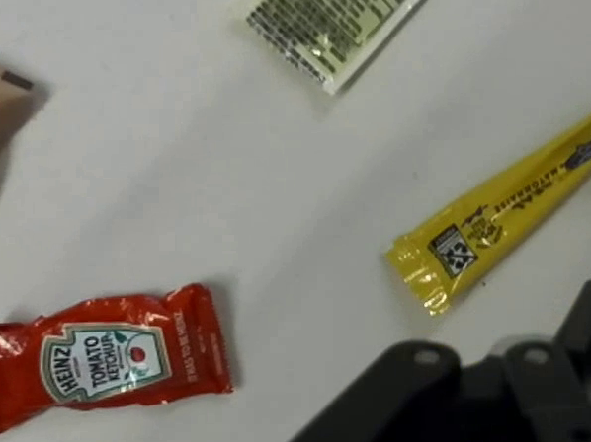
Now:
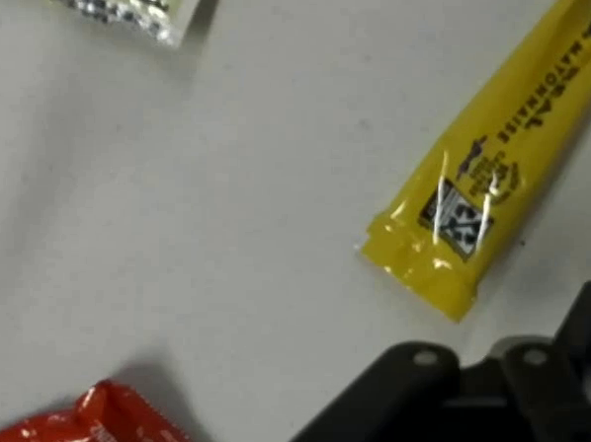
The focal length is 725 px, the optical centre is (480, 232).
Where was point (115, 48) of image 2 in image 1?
[290, 81]
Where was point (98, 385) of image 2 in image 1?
[188, 286]
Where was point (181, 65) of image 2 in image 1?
[323, 104]
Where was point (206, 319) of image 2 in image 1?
[271, 266]
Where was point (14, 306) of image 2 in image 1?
[160, 216]
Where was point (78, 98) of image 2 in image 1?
[260, 103]
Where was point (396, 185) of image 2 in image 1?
[420, 219]
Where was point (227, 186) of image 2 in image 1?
[321, 185]
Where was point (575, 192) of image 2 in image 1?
[526, 261]
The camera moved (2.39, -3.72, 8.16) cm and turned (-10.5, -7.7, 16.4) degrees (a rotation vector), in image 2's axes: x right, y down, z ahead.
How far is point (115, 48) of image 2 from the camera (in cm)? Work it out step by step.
Same point in image 1: (290, 81)
Lens distortion: small
Without the rotation = (290, 81) rotated by (10.5, 7.7, -16.4) degrees = (329, -7)
Parallax in x = 329 − 115 = 214 px
Pixels from centre = 329 − 480 = -151 px
Depth = (focal length × move right − pixels from centre × move ahead) ÷ parallax = (725 × 2.39 − (-151) × 8.16) ÷ 214 = (1732.75 − (-1232.16)) ÷ 214 = 2964.91 ÷ 214 = 13.9 cm
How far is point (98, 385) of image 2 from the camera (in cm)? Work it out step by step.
Same point in image 1: (188, 286)
Lens distortion: small
Without the rotation = (188, 286) rotated by (10.5, 7.7, -16.4) degrees = (303, 218)
Parallax in x = 303 − 98 = 205 px
Pixels from centre = 303 − 480 = -177 px
Depth = (focal length × move right − pixels from centre × move ahead) ÷ parallax = (725 × 2.39 − (-177) × 8.16) ÷ 205 = (1732.75 − (-1444.32)) ÷ 205 = 3177.07 ÷ 205 = 15.5 cm
